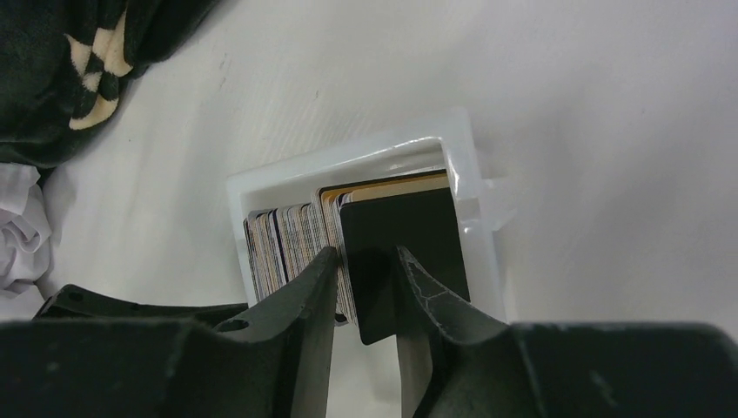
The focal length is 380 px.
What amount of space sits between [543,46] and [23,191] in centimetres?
49.3

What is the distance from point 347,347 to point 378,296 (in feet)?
0.408

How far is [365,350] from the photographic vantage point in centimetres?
24.8

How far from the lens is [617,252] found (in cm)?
17.4

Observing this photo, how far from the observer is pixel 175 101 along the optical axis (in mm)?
314

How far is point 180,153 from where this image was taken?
318 mm

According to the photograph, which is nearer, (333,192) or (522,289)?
(333,192)

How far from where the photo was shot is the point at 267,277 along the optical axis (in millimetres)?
176

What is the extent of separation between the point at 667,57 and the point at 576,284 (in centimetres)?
10.7

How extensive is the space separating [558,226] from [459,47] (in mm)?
106

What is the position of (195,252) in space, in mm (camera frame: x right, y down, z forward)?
(-147, 36, 321)

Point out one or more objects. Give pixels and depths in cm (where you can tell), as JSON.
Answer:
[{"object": "clear plastic tray", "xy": [348, 157]}, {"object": "tilted black card", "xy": [419, 236], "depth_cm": 15.4}]

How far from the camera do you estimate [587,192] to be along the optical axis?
0.178 meters

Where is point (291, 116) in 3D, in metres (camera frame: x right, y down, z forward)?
(-0.051, -0.064, 0.257)

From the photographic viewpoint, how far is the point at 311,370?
79 mm

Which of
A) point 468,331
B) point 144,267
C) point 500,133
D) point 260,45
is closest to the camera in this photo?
point 468,331

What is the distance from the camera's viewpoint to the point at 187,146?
1.026 ft

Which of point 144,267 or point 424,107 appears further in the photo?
point 144,267
